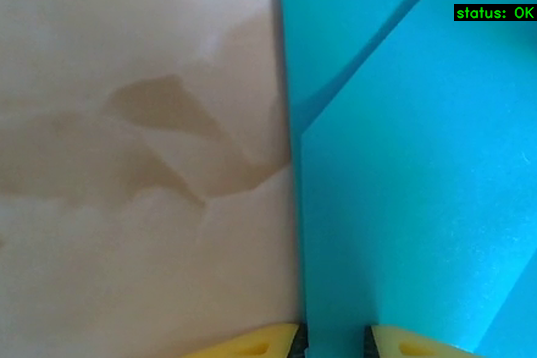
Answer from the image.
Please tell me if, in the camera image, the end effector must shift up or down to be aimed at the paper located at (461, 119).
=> It has to go up to point at the paper located at (461, 119).
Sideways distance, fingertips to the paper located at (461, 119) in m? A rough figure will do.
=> Roughly 0.02m right for the paper located at (461, 119).
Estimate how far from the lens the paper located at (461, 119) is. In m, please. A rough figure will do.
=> Around 0.09m.
